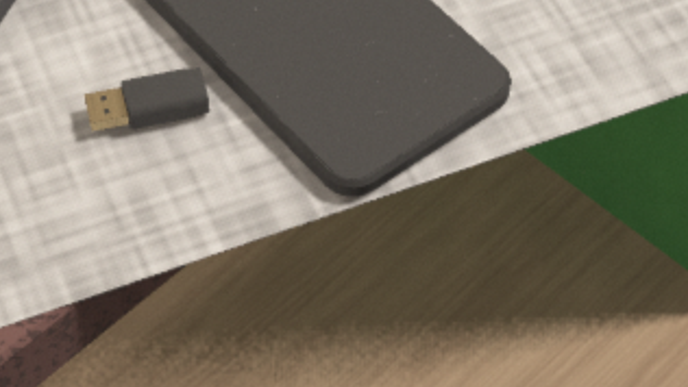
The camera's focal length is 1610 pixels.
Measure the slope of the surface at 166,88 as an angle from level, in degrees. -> 0
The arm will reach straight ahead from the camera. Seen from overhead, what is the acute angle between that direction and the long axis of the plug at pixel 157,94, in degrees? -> 71
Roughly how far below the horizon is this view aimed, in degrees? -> 55
